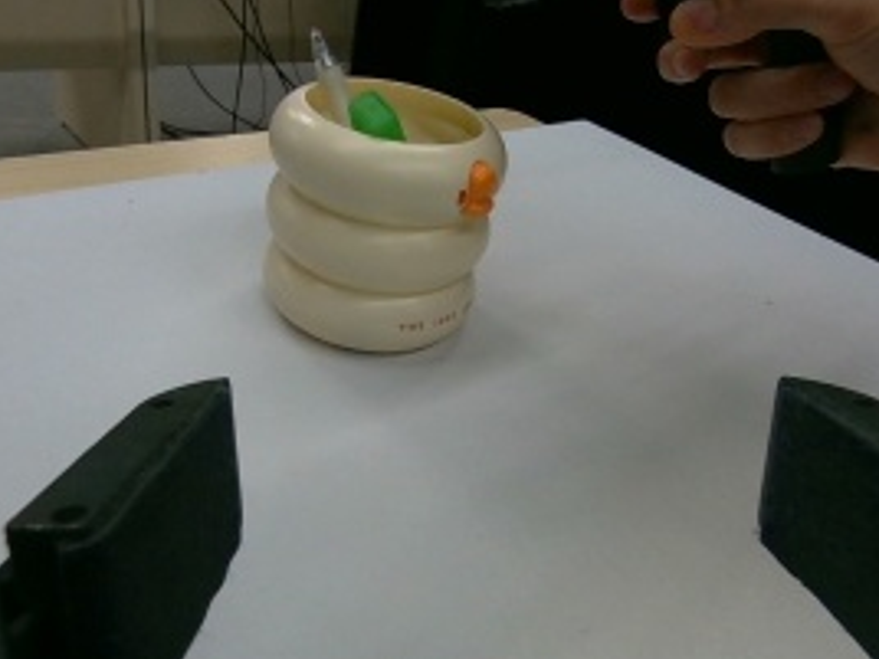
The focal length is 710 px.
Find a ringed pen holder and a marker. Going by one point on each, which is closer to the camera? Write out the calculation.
Ringed pen holder: at (382, 201), depth ≈ 27.7 cm
Marker: at (326, 77), depth ≈ 31.3 cm
Compare the depths: 27.7 < 31.3
Answer: ringed pen holder
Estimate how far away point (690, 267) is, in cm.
47.1
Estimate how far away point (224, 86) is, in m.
1.991
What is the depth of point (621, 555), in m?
0.262
